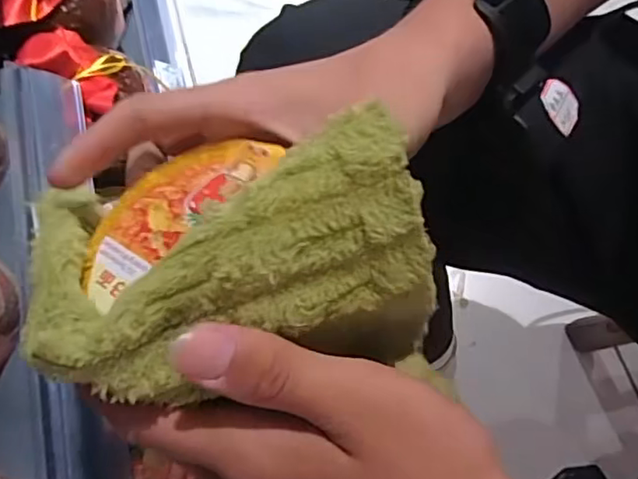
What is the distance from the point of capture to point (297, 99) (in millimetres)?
227

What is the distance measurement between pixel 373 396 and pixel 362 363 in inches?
0.50

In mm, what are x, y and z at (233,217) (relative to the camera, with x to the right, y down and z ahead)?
(-25, -7, 173)

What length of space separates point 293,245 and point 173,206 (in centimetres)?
7.3

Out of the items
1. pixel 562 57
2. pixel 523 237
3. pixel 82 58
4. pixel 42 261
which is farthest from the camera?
pixel 82 58

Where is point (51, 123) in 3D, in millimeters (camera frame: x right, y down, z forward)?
(-226, -98, 498)

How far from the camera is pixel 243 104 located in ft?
0.743

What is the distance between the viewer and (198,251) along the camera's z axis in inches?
6.84

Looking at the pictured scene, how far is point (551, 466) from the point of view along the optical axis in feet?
2.211

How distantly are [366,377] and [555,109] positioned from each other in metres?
0.181

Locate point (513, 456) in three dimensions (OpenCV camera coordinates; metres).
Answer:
(0.226, 0.252, 0.684)

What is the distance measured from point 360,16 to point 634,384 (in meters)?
0.594

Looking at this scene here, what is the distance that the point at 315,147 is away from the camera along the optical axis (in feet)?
0.586

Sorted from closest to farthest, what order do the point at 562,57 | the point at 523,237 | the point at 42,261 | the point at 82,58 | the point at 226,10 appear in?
the point at 42,261 < the point at 562,57 < the point at 523,237 < the point at 82,58 < the point at 226,10

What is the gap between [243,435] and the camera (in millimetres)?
182

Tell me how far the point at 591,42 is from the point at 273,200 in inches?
10.72

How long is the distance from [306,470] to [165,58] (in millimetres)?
659

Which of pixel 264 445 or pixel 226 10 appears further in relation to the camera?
pixel 226 10

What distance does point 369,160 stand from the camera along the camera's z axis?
0.170 m

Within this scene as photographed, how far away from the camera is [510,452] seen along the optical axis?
68.6 centimetres

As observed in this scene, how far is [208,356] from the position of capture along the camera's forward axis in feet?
0.557

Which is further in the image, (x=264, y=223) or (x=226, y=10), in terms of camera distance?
(x=226, y=10)

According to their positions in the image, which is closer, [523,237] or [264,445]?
[264,445]
